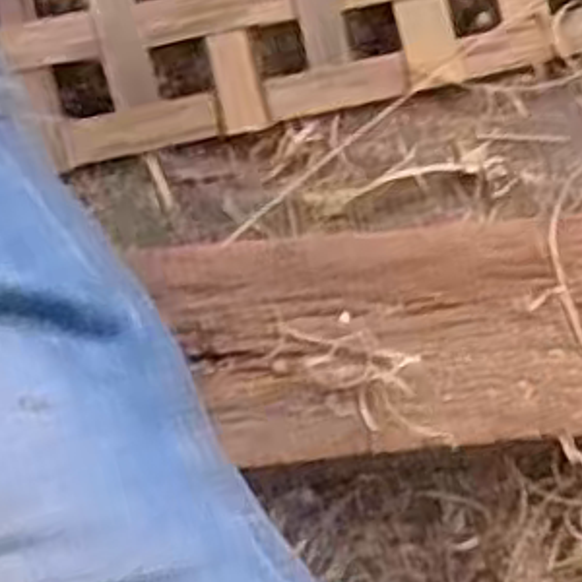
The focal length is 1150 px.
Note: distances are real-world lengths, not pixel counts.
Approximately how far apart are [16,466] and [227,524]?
8.0cm

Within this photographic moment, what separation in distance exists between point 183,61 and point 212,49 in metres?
0.018

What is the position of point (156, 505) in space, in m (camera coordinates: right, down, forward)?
(-0.049, 0.078, 0.431)

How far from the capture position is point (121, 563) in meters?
0.407

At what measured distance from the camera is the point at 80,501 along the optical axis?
42.3 cm

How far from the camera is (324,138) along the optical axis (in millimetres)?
633

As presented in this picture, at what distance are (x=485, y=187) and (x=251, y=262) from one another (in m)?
0.143

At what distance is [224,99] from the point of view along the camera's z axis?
0.631 metres

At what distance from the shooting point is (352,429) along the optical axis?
1.774 feet

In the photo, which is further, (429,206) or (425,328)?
(429,206)

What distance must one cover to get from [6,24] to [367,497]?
1.025ft

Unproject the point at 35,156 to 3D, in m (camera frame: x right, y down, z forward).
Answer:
(-0.119, -0.063, 0.552)

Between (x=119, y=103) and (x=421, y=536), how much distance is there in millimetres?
279

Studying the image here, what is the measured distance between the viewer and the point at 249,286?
56.5 cm

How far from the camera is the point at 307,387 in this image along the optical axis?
55.1cm

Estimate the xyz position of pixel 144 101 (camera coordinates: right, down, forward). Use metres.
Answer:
(-0.079, -0.103, 0.632)

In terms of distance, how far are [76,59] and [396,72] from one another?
174mm

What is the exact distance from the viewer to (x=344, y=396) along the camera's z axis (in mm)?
546

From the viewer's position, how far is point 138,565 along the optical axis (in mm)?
409
